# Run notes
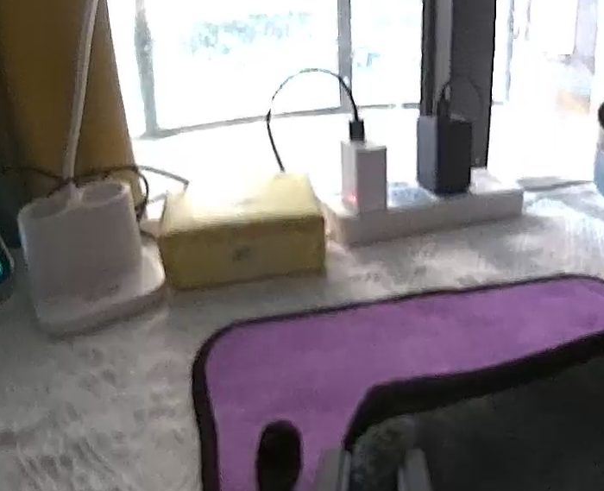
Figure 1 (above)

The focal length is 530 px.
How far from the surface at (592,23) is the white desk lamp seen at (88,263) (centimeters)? I get 227.4cm.
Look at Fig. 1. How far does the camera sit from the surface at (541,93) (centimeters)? I'd estimate 209.0cm.
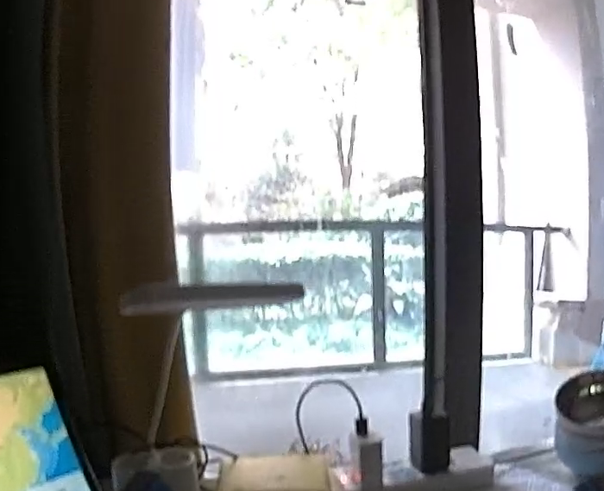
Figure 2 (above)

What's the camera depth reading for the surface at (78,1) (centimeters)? Roughly 54.0cm.
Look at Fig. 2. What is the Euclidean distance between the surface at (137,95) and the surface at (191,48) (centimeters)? About 18.6cm.
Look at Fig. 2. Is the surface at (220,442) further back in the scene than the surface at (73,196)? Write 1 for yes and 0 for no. 1
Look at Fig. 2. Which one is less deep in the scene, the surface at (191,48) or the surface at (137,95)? The surface at (137,95).
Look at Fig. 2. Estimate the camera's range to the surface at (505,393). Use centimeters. 82.0cm from the camera.
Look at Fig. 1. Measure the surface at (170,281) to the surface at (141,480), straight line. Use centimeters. That's roughly 18.0cm.
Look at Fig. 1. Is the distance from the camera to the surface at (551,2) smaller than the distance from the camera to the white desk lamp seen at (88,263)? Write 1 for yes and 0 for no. 0
